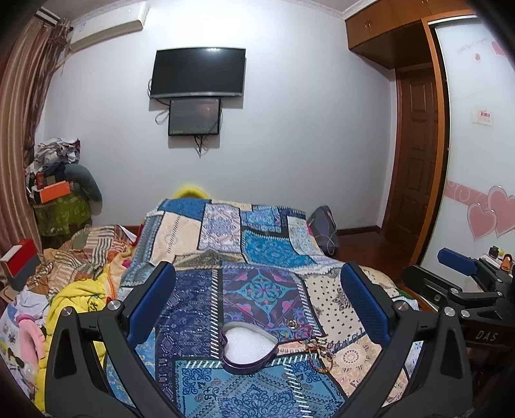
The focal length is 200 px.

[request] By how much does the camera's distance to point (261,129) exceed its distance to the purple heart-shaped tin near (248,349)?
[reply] Looks like 126 centimeters.
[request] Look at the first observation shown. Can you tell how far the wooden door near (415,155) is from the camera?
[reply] About 148 centimeters.
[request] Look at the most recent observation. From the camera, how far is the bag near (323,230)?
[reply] About 163 centimeters.
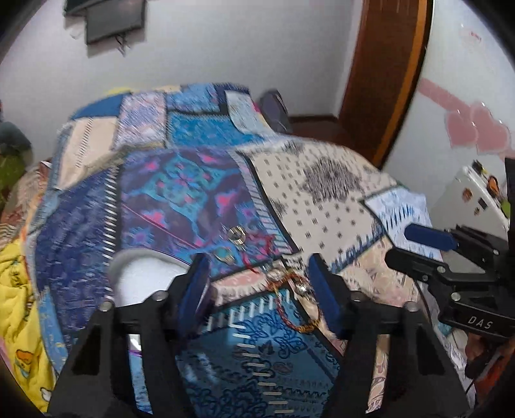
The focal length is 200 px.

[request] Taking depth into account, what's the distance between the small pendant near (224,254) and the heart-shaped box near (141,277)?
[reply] They're about 9 centimeters apart.
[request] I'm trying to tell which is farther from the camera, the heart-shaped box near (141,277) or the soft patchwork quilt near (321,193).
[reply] The soft patchwork quilt is the farther one.
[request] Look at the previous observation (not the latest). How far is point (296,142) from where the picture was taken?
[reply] Roughly 162 centimeters.
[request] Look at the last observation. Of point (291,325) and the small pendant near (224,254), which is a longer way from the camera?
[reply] The small pendant near (224,254) is the farther one.
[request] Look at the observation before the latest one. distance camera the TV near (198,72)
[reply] Roughly 120 centimeters from the viewpoint.
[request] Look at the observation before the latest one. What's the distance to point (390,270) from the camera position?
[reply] Maybe 142 centimeters.
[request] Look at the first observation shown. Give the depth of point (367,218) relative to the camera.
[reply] 208 centimeters, roughly.
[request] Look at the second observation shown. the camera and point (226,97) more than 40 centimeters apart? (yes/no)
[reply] yes
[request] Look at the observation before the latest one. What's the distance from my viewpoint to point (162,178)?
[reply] Roughly 147 centimeters.
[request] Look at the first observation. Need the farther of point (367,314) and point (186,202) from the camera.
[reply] Point (186,202), by depth.
